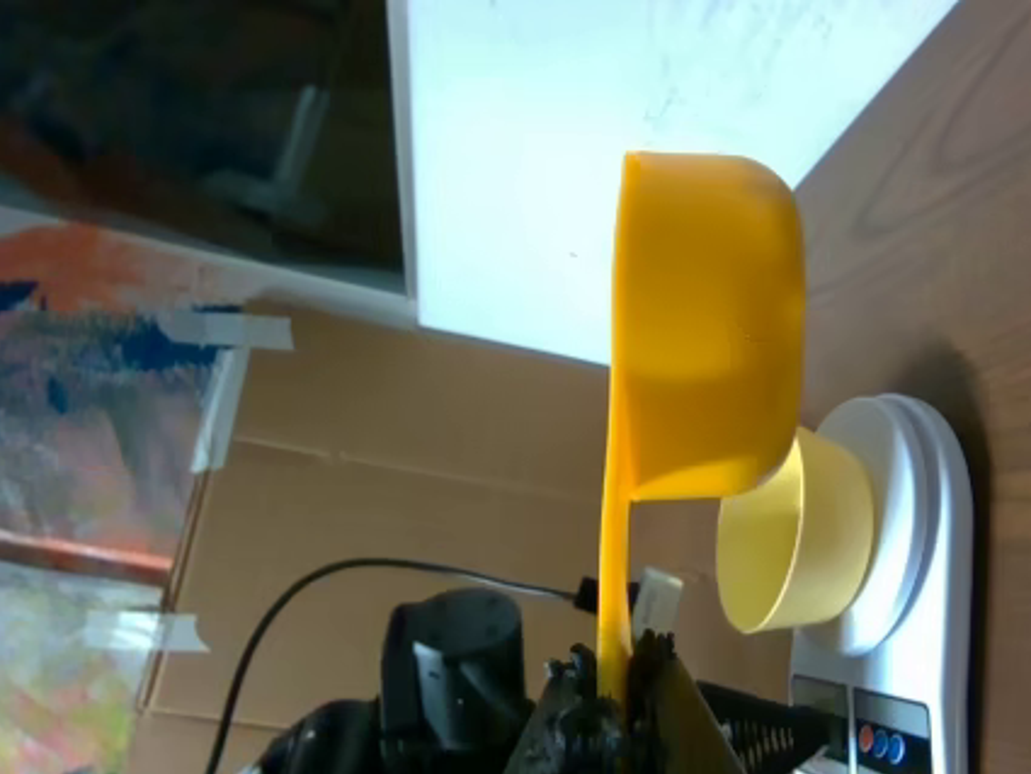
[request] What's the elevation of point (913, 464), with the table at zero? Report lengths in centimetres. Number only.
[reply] 4
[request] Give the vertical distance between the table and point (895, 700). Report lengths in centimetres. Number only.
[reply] 2
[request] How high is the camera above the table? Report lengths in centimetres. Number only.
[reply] 25
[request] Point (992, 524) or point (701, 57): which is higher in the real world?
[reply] point (701, 57)
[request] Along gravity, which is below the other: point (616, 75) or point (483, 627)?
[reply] point (616, 75)
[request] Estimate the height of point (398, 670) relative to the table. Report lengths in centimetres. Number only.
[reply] 26
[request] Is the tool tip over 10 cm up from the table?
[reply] Yes
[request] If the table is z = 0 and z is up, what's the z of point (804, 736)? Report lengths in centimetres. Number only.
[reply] 5
